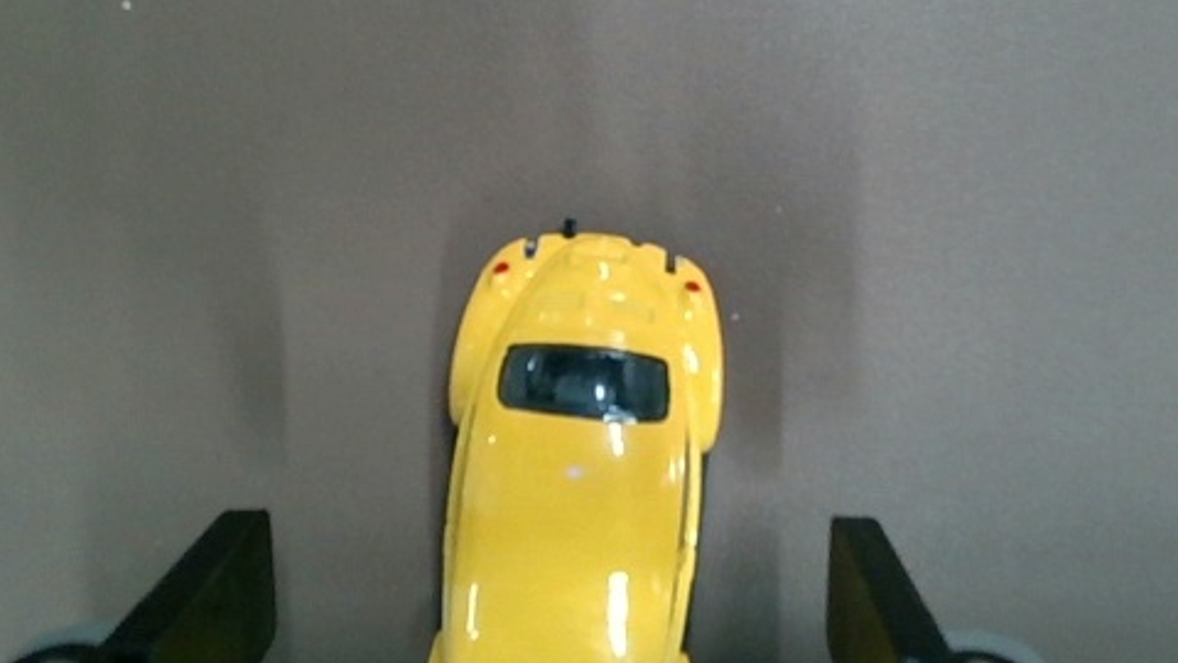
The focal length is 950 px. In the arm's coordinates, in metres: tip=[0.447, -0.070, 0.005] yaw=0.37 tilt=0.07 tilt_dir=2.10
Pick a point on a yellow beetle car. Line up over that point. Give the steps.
Yellow beetle car: at (585, 391)
Going straight down, the gripper lands at: (559, 538)
Error right in the image ≈ 0.006 m
Error up in the image ≈ 0.031 m
Image right, in the arm's axes = (cos(yaw), sin(yaw)) = (cos(0.37), sin(0.37)) = (0.932, 0.362)
Image up, in the arm's axes = (-sin(yaw), cos(yaw)) = (-0.362, 0.932)
Move = error right · image right + error up · image up = 0.006 · (0.932, 0.362) + 0.031 · (-0.362, 0.932) = (-0.006, 0.031) m
Goal = tip + move = (0.447, -0.070) + (-0.006, 0.031) = (0.441, -0.039) m
Distance to move = √((-0.006)² + 0.031²) = 0.032 m
Already lined up (within 0.02 m)? 0.032 ≥ 0.02, so no
